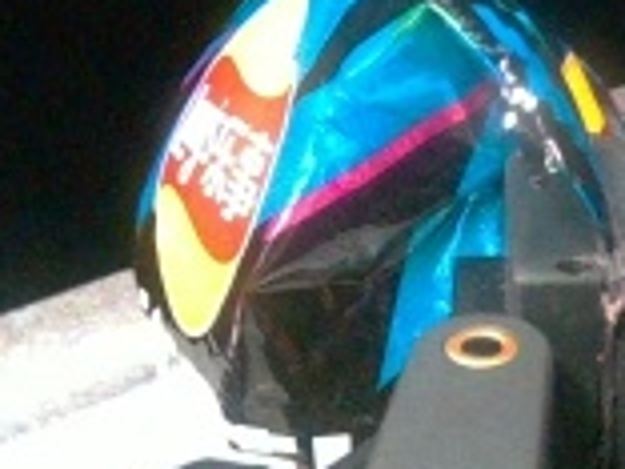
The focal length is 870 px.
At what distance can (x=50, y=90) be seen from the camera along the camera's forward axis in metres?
1.124

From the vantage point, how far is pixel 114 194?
123.3cm

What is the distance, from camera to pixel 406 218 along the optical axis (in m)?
0.114

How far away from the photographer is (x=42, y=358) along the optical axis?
1189 millimetres

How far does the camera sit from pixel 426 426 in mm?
65

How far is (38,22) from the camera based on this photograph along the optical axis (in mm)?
1074

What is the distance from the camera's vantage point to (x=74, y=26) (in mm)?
1091

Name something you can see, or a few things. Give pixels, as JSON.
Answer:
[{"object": "bag", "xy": [310, 190]}]

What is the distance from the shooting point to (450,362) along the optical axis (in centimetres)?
7.2
